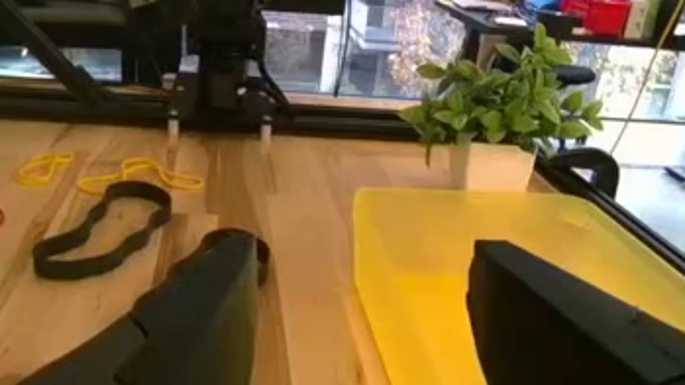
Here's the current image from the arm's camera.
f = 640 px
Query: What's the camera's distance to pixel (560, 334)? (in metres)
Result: 0.076 m
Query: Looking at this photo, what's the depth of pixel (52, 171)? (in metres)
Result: 0.581 m
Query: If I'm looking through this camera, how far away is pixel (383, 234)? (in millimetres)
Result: 469 mm
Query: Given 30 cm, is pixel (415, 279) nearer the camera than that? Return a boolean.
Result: false
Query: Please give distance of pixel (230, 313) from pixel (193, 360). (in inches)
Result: 0.6 in
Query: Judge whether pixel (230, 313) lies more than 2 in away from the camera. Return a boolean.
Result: true
